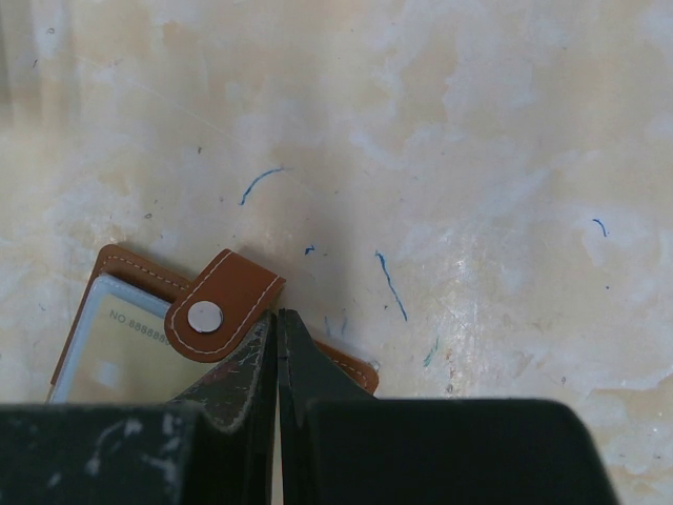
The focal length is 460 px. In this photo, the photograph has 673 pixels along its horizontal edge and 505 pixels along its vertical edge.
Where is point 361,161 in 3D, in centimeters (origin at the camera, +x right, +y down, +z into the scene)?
(0.8, -2.9, 14.8)

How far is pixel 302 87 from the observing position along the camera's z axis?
0.481 feet

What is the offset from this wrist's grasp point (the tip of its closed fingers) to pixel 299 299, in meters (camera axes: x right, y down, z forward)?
(0.006, -0.006, 0.005)

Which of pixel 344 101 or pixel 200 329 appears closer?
pixel 200 329

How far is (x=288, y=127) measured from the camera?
0.15 metres

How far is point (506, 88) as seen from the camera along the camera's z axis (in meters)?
0.14

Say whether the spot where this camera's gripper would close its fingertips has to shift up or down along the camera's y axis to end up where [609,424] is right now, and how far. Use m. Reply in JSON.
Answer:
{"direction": "down", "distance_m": 0.034}

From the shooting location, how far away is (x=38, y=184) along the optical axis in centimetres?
15.1

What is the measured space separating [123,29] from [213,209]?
0.07 m

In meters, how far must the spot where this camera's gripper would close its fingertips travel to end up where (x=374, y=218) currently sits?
0.04

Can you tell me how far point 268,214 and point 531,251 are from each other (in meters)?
0.09

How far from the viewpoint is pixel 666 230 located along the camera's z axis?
0.486ft

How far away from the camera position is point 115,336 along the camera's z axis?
144 mm

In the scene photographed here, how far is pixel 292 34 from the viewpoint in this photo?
14.5 centimetres

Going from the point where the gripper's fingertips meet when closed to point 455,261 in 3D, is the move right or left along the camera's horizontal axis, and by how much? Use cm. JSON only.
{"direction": "right", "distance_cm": 5.6}

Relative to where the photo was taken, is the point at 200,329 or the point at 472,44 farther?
the point at 472,44

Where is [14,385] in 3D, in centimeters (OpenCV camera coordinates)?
(-12.2, 5.0, 15.9)

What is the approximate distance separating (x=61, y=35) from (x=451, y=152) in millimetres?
137

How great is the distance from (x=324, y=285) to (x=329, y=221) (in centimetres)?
2.1

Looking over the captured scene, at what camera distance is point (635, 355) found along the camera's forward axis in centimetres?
15.2

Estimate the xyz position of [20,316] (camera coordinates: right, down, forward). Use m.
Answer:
(-0.117, 0.024, 0.156)

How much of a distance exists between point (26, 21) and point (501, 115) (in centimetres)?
16.2

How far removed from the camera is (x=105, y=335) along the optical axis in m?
0.14

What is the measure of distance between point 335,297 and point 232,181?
0.170 feet
